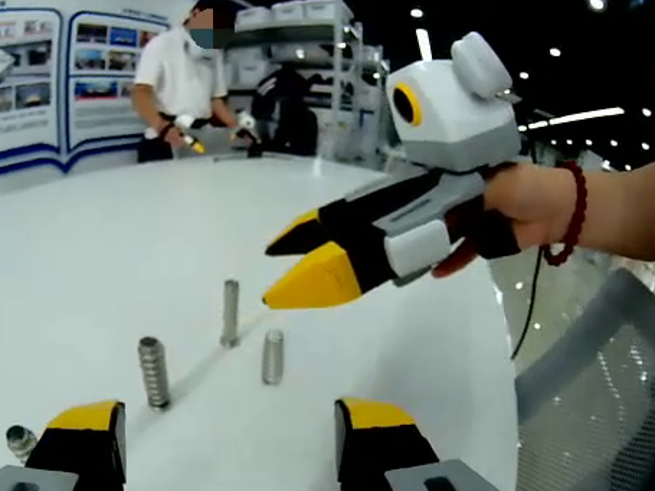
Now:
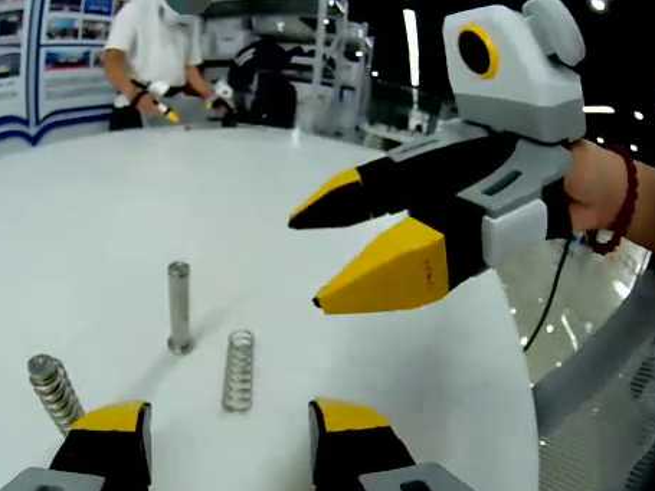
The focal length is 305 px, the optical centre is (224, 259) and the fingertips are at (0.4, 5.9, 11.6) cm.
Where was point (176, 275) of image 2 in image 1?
[230, 289]
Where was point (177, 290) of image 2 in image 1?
[230, 300]
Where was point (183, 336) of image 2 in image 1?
[232, 334]
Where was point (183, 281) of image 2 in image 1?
[235, 294]
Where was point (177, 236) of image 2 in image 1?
[211, 259]
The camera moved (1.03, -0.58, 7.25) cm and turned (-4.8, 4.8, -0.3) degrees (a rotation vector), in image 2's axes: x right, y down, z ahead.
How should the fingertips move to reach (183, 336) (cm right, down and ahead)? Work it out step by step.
In image 1: (232, 334)
Lens distortion: small
With the camera's turn undone = (232, 334) rotated by (4.8, -4.8, 0.3) degrees = (206, 307)
Shift in y = 307 - 336 = -29 px
Pixels from centre = 307 - 259 = 48 px
Depth = (focal length * move down - pixels from centre * move ahead) / shift = (305 * (-0.58) - 48 * 7.25) / (-29) = (-176.9 - 348) / (-29) = -524.9 / (-29) = 18.1 cm
Right of the camera = (x - centre x) * depth / focal length = (183 - 224) * 18.1 / 305 = -2.4 cm
Down from the camera = (y - centre y) * depth / focal length = (336 - 259) * 18.1 / 305 = 4.6 cm
From the fingertips = (right, down, depth) - fingertips = (-2.4, 4.6, 18.1) - (0.4, 5.9, 11.6) = (-2.8, -1.3, 6.5) cm
Between the fingers? no
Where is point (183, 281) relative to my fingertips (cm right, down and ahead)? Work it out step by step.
In image 1: (235, 294)
Lens distortion: small
With the camera's turn undone = (235, 294) rotated by (4.8, -4.8, 0.3) degrees = (209, 268)
Shift in x = 209 - 183 = 26 px
Pixels from centre = 209 - 224 = -15 px
Depth = (focal length * move right - pixels from centre * move ahead) / shift = (305 * 1.03 - (-15) * 7.25) / 26 = (314.15 - (-108.75)) / 26 = 422.9 / 26 = 16.3 cm
Right of the camera = (x - centre x) * depth / focal length = (183 - 224) * 16.3 / 305 = -2.2 cm
Down from the camera = (y - centre y) * depth / focal length = (281 - 259) * 16.3 / 305 = 1.2 cm
From the fingertips = (right, down, depth) - fingertips = (-2.2, 1.2, 16.3) - (0.4, 5.9, 11.6) = (-2.6, -4.7, 4.7) cm
Between the fingers? no
